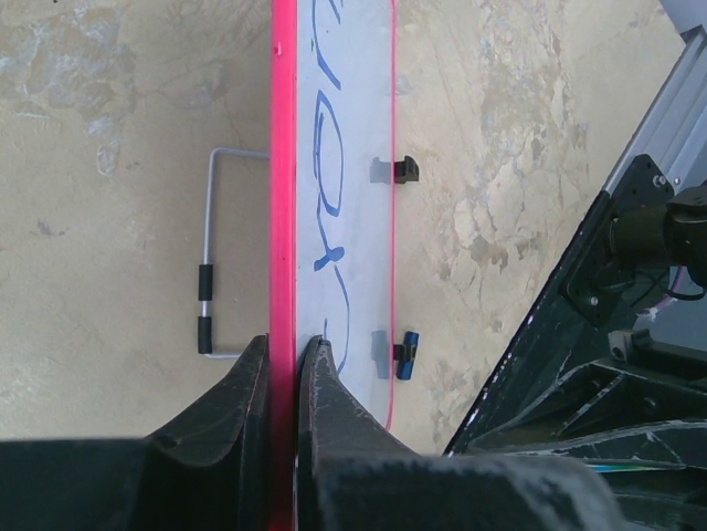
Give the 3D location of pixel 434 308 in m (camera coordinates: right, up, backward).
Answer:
(0.072, -0.038, -0.432)

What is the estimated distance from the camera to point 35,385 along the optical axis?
0.943 ft

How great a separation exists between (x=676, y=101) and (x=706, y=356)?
19.68 inches

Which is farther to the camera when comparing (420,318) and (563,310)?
(563,310)

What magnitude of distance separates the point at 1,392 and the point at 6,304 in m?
0.055

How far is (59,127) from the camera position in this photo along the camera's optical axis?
296 millimetres

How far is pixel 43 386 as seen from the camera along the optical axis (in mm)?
289

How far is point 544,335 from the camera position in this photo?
1.596ft

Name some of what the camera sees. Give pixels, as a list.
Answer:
- wire stand (206, 283)

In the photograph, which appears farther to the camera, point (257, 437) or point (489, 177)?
point (489, 177)

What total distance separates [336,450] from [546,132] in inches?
19.66

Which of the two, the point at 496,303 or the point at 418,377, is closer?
the point at 418,377

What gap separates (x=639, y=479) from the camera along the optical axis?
8.03 inches

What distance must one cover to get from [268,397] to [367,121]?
0.606ft

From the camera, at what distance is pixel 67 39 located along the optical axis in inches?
11.78

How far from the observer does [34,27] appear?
0.291 m

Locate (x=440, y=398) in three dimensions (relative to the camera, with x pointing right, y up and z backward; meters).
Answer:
(0.077, -0.120, -0.433)

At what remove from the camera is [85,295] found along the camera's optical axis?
30.2cm
